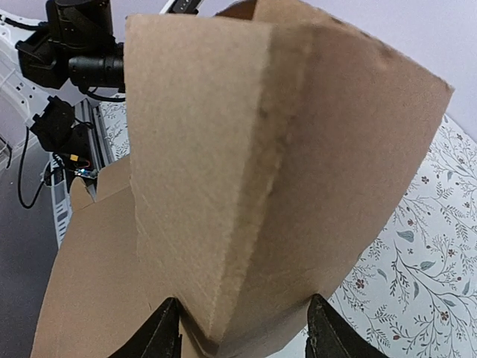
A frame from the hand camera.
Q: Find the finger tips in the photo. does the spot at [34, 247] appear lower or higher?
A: Higher.
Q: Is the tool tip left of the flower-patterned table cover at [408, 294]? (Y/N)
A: Y.
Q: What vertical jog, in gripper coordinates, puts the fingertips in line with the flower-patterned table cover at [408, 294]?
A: 19.2 cm down.
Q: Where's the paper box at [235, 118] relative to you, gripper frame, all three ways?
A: 0.2 cm to the left, 7.8 cm up, 2.2 cm back.
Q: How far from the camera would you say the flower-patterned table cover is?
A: ~29.0 cm.
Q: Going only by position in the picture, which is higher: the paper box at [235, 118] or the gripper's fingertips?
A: The paper box at [235, 118].
